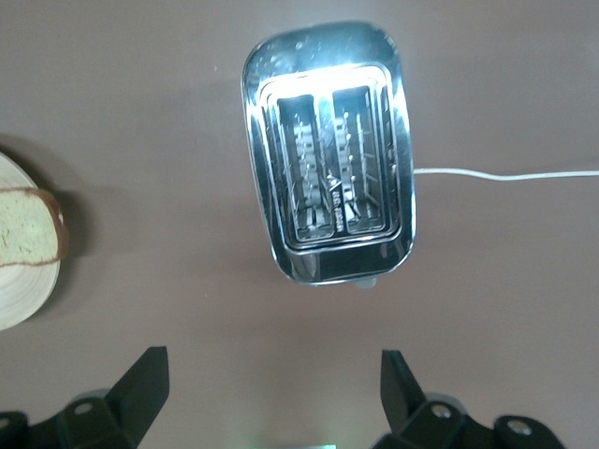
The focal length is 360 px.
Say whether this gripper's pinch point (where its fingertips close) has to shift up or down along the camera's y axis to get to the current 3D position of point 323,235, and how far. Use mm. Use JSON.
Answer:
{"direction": "up", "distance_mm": 50}

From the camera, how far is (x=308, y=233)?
37.9 centimetres

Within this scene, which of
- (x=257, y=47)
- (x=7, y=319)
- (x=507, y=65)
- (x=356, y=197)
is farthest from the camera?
(x=7, y=319)

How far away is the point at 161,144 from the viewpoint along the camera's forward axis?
0.523 m

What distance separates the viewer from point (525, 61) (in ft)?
1.622

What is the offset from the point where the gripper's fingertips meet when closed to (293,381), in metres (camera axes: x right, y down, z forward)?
(-0.003, 0.204, 0.449)

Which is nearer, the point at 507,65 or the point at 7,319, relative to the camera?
the point at 507,65

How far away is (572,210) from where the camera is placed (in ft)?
1.781

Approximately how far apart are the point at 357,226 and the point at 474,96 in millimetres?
291

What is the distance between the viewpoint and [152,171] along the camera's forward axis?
53.2 centimetres

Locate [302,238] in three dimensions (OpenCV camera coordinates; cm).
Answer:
(0.1, 1.3, 37.2)

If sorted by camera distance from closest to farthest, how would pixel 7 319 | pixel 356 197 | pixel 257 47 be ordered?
pixel 257 47 → pixel 356 197 → pixel 7 319

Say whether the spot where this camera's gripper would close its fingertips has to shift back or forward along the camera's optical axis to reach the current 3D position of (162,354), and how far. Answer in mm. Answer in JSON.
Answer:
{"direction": "back", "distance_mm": 18}

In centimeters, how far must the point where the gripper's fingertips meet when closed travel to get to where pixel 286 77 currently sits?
25.6

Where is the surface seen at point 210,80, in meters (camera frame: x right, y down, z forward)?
(-0.128, -0.202, 0.502)

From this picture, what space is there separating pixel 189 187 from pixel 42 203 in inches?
7.52

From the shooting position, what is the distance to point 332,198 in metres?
0.359

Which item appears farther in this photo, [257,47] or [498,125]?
[498,125]

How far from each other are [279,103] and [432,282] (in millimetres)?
384

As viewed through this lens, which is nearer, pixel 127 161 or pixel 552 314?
pixel 127 161

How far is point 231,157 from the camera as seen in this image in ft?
1.729

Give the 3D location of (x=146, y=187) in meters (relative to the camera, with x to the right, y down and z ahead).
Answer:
(-0.232, -0.057, 0.538)

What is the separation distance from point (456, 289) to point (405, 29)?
1.286ft

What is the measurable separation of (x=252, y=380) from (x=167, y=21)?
56.2 cm

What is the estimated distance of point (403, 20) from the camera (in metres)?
0.484

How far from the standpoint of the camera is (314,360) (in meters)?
0.604

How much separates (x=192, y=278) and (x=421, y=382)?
1.383 ft
